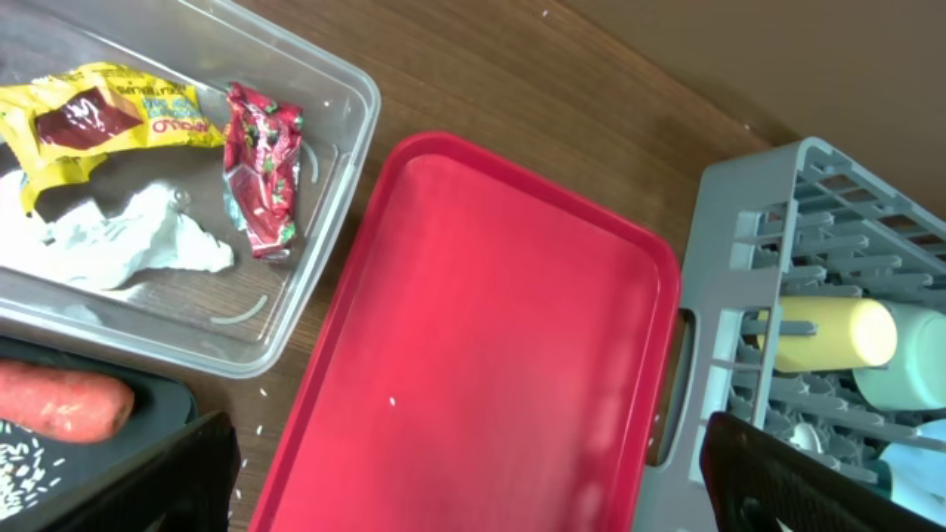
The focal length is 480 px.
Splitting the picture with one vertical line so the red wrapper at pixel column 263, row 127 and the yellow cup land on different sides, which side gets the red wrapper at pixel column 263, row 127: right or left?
left
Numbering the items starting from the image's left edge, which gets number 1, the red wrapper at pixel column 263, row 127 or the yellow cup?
the red wrapper
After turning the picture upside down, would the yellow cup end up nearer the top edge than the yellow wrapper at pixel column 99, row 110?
yes
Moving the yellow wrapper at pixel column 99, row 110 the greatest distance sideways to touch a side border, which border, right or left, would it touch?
right
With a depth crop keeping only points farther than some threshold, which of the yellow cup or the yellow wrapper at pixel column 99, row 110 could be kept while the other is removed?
the yellow cup
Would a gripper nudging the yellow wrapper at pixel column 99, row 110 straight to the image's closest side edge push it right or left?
left
